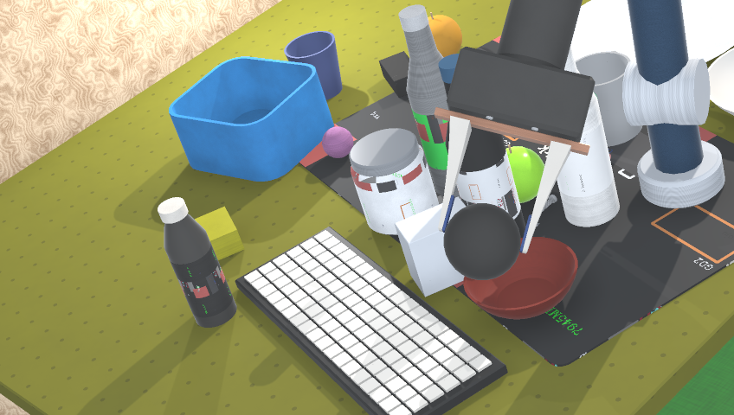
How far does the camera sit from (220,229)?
167.0cm

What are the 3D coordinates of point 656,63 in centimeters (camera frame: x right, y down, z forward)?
(29.5, -14.7, 143.3)

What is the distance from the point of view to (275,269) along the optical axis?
1.596m

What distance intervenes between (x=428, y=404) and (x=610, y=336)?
19.1 cm

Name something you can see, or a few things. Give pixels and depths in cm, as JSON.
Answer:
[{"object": "ball", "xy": [338, 142], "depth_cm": 175.8}, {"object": "jar", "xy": [391, 178], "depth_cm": 156.1}]

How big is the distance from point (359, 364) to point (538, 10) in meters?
0.514

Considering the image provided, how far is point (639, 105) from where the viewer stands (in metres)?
1.457

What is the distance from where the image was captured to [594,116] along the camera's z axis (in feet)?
4.785

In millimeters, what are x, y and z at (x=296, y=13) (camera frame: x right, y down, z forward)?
(-109, -301, 2182)

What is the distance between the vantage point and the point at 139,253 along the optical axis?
5.678 feet

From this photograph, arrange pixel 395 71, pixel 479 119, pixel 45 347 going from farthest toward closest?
pixel 395 71
pixel 45 347
pixel 479 119

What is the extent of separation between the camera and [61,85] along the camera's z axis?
2007 mm

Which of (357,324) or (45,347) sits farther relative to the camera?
(45,347)

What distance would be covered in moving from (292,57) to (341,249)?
39.4 cm

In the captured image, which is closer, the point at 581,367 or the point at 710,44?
the point at 581,367

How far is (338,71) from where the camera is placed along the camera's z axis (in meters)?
1.918

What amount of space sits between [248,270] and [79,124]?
1.739ft

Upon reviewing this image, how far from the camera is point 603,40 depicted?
72.51 inches
